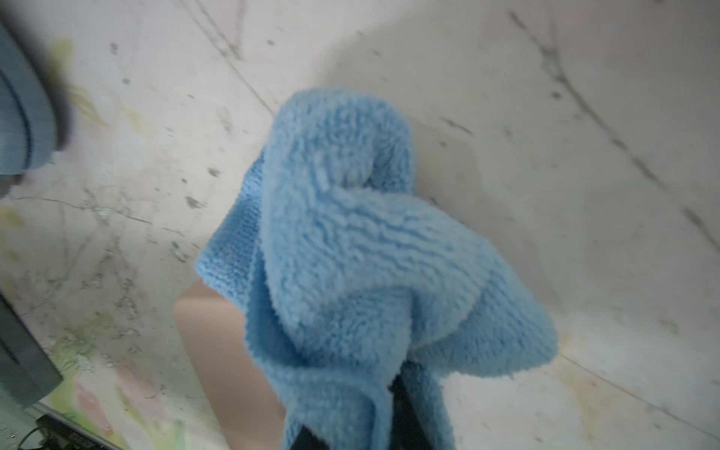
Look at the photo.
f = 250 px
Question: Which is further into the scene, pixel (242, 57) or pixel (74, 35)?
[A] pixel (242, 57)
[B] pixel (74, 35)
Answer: B

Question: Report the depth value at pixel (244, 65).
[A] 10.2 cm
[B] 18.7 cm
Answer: A

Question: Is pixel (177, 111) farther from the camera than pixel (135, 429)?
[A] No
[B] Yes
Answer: A

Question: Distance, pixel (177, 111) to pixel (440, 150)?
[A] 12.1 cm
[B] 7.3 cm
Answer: A

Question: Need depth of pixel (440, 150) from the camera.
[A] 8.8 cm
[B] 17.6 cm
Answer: A

